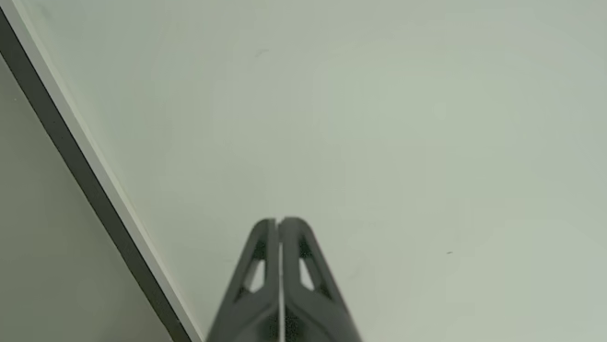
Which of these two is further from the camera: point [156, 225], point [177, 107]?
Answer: Point [156, 225] is further.
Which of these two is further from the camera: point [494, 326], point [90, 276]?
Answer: Point [494, 326] is further.
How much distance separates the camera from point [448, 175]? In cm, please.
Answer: Estimated at 71.8 cm.
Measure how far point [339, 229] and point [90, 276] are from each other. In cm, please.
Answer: Close to 44.2 cm.
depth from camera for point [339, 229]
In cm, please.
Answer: 78.4 cm.
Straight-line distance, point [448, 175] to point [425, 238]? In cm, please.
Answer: Roughly 12.7 cm in a straight line.
